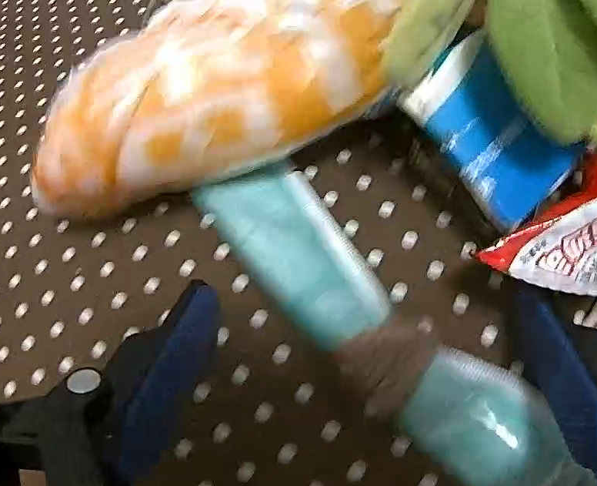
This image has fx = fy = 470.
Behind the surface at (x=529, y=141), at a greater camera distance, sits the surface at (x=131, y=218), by 3.9 cm.
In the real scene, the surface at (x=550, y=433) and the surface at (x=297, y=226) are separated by 8.2 cm, point to point.
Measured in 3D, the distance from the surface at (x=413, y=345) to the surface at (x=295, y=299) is 3.1 cm.
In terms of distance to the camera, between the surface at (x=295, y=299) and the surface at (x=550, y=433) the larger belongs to the surface at (x=295, y=299).
